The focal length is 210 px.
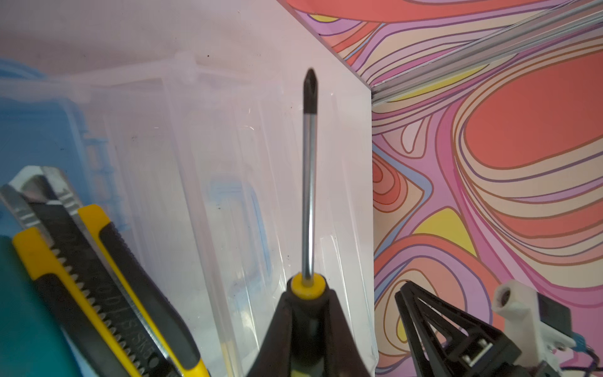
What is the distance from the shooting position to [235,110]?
0.255m

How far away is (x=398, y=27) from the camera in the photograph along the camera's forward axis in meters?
0.406

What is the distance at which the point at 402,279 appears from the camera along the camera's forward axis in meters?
0.490

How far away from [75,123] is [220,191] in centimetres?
12.0

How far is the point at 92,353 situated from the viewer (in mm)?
96

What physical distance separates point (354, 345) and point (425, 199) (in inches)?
19.26

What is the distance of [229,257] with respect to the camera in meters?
0.235

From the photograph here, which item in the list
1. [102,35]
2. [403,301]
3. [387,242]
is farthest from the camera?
[387,242]

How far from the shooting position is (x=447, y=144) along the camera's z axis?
1.525ft

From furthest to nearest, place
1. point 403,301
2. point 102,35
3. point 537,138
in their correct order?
point 537,138 → point 403,301 → point 102,35

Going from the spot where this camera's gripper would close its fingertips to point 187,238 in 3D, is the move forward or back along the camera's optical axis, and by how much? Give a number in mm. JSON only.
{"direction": "forward", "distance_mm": 111}

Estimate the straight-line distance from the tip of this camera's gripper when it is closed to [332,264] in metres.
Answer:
0.289

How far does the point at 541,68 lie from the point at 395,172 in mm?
300

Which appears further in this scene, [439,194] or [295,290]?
[439,194]

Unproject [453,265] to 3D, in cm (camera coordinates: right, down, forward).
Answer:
(30.3, 15.2, 42.6)

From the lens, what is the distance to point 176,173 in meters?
0.204

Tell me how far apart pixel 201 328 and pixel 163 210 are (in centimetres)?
11.5

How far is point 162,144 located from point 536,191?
0.558 meters

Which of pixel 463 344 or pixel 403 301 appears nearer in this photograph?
pixel 463 344

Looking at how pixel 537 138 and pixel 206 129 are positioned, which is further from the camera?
pixel 537 138

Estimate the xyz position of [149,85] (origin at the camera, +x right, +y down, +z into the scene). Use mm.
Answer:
(-142, -85, 193)

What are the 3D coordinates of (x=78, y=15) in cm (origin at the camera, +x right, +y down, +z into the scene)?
(-17.5, -12.3, 16.3)

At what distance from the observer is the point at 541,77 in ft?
1.238

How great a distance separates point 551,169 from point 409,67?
1.069 feet

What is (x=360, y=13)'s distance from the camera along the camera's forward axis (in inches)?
15.02

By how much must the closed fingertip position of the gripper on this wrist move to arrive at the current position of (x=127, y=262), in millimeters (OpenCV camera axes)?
(-89, -14, 13)

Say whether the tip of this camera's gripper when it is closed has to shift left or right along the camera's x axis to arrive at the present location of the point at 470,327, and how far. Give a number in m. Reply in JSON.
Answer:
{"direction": "right", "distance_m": 0.152}
